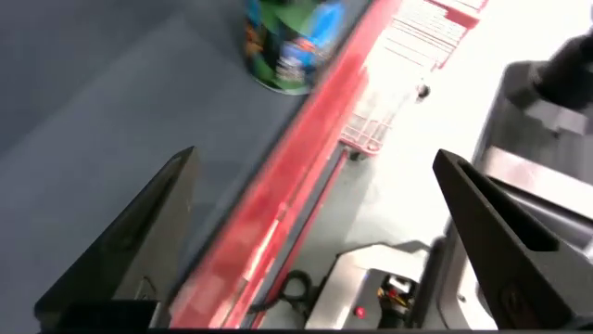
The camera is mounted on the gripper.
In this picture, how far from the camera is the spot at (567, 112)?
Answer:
~43.5cm
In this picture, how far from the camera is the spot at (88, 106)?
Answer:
~22.3cm
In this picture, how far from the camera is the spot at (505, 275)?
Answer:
~8.7cm
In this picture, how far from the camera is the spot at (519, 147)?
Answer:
~41.7cm
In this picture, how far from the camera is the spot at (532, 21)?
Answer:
~174.5cm
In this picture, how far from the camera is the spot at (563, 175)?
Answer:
~38.6cm
